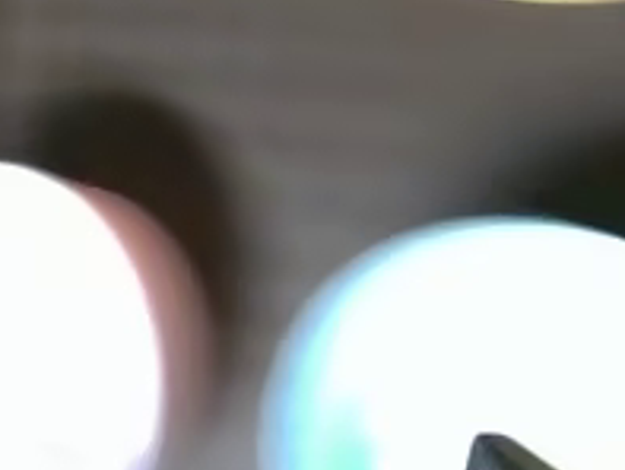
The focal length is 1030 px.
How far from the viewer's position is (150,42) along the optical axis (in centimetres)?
32.2

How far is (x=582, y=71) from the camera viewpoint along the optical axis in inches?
10.54

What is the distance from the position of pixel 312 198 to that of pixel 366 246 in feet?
0.067

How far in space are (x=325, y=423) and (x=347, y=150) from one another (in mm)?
77

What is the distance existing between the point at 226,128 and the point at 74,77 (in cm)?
6.2

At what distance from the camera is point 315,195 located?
0.303 metres

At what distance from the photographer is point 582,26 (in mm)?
266

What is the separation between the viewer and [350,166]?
0.297 metres

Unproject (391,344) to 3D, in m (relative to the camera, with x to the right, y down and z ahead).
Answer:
(0.018, 0.026, 0.265)

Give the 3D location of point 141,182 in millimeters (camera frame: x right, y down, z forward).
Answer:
(-55, -17, 330)

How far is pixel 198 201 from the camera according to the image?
0.321 m

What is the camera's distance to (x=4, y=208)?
0.990ft

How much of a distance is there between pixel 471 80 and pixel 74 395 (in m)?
0.163

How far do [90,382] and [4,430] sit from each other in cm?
4.5

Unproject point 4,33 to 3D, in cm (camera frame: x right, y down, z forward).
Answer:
(-10.8, -7.1, 34.9)

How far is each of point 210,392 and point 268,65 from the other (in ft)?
0.337

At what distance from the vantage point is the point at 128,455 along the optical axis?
287 mm

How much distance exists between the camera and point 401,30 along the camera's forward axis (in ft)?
0.938
